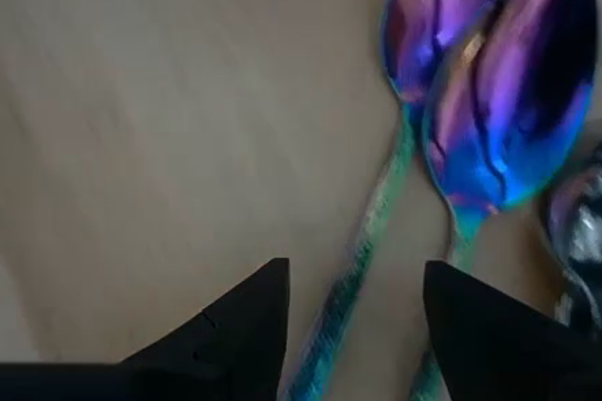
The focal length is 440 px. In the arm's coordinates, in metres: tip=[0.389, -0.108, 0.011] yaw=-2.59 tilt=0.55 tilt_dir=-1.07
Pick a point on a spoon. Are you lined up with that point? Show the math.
Spoon: at (515, 79)
Where the gripper would land: (360, 286)
Gap right in the picture ~ 0.038 m
Gap up in the picture ~ 0.051 m
Picture right, in the arm's axes = (cos(yaw), sin(yaw)) = (cos(-2.59), sin(-2.59)) = (-0.852, -0.524)
Picture up, in the arm's axes = (-sin(yaw), cos(yaw)) = (0.524, -0.852)
Move = gap right * picture right + gap up * picture up = 0.038 * (-0.852, -0.524) + 0.051 * (0.524, -0.852) = (-0.006, -0.063) m
Goal = tip + move = (0.389, -0.108) + (-0.006, -0.063) = (0.383, -0.171) m
Length of the move = sqrt((-0.006)**2 + (-0.063)**2) = 0.063 m
Lined up (within 0.02 m)? 0.063 >= 0.02, so no
